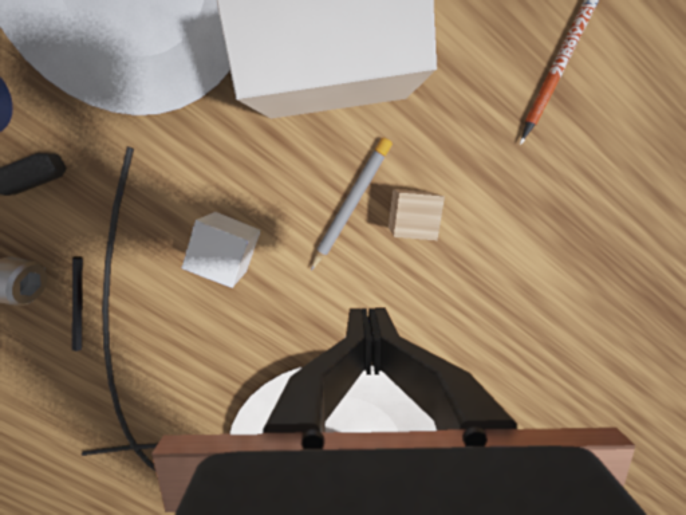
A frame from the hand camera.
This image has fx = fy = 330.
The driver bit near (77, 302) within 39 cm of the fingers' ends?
Yes.
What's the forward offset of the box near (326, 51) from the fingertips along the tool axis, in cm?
Approximately 3 cm.
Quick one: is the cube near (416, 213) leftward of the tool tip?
No.
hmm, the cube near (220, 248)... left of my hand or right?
Left.
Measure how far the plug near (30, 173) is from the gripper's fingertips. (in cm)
Approximately 23 cm.
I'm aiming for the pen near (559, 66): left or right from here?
Right.
